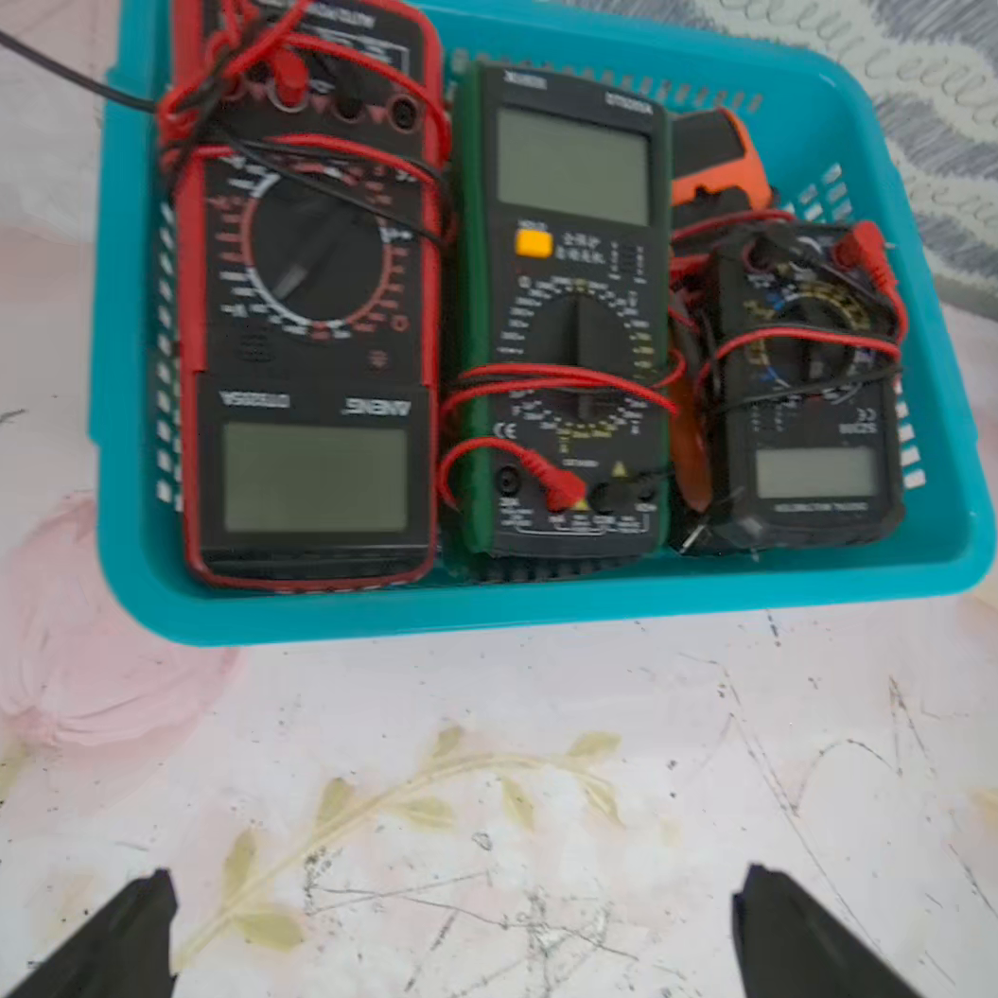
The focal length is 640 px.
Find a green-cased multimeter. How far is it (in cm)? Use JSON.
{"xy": [562, 144], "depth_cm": 23.7}
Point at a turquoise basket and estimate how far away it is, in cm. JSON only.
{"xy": [796, 96], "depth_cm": 32.8}
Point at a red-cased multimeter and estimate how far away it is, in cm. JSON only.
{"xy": [297, 266], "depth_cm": 20.5}
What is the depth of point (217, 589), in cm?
21.5
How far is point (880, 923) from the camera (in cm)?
32.8
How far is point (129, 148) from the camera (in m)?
0.22
